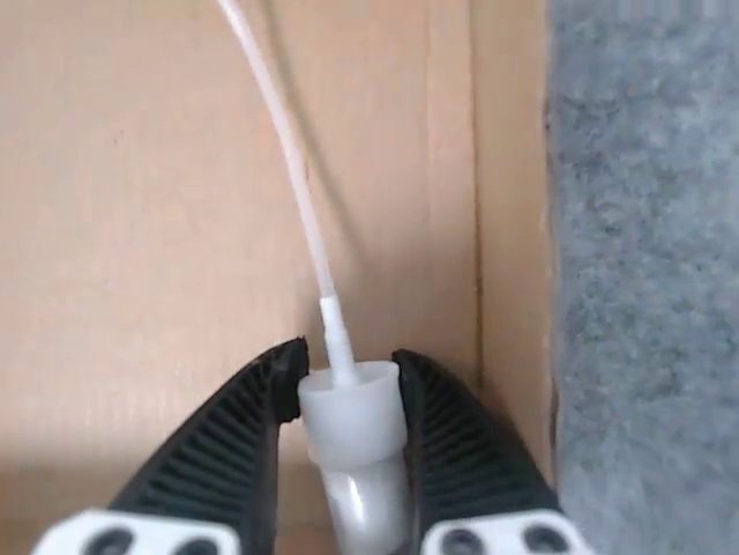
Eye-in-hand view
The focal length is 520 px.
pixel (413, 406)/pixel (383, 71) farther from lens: pixel (383, 71)
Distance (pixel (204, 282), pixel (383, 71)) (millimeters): 84
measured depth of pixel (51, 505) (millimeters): 168
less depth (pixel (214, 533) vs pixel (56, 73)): pixel (214, 533)
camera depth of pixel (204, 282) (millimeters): 161
